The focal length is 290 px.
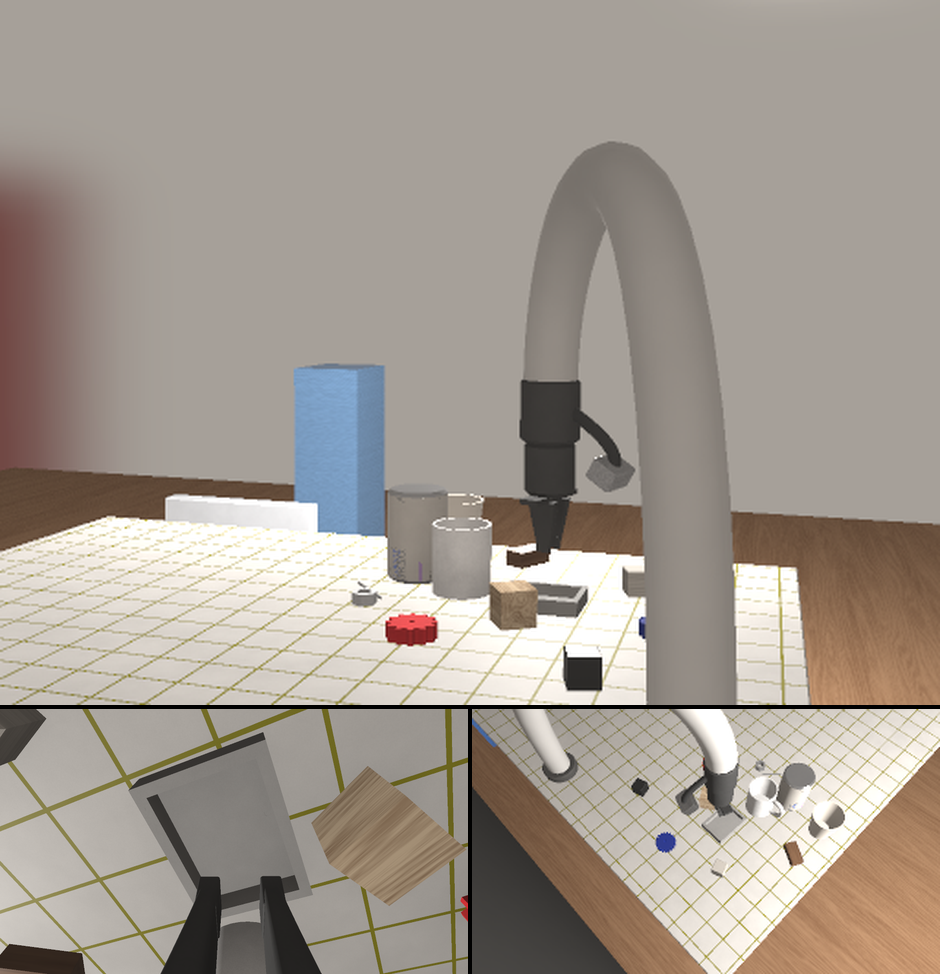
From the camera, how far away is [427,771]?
148 millimetres

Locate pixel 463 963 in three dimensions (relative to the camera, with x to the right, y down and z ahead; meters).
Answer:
(0.171, 0.091, 0.220)

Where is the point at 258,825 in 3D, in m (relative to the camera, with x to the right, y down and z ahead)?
(0.014, -0.009, 0.162)

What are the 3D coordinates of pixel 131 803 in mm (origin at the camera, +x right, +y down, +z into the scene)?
(-56, -21, 161)

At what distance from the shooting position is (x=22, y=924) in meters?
0.21

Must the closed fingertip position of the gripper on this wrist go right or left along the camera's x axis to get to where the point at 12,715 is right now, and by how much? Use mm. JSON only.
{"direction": "left", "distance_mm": 94}

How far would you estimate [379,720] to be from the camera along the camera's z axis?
0.447ft

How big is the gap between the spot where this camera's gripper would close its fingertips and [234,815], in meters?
0.06

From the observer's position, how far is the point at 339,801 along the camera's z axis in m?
0.15

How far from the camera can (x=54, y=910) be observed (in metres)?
0.20

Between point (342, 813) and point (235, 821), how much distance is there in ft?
0.18

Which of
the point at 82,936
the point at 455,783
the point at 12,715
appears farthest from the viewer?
the point at 82,936

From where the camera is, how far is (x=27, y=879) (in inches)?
7.48

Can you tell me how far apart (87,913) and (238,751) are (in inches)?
6.13

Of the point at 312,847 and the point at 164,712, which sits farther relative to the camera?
the point at 312,847

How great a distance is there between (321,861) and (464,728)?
3.69 inches

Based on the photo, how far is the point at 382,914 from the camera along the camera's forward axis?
19.7cm

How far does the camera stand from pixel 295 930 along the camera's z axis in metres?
0.07

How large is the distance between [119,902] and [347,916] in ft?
0.51

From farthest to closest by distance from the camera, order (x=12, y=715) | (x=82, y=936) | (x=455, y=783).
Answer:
1. (x=82, y=936)
2. (x=455, y=783)
3. (x=12, y=715)

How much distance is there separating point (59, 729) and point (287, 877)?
0.473 feet

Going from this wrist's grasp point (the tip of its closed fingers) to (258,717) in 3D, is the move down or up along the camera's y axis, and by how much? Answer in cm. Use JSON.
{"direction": "up", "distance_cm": 7.6}

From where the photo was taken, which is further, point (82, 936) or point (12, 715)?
point (82, 936)

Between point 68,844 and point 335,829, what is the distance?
151mm

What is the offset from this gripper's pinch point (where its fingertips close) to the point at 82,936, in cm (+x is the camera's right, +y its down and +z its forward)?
(-11.3, 5.1, 11.0)

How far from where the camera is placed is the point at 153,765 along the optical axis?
0.492 feet

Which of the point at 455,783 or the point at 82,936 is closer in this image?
the point at 455,783
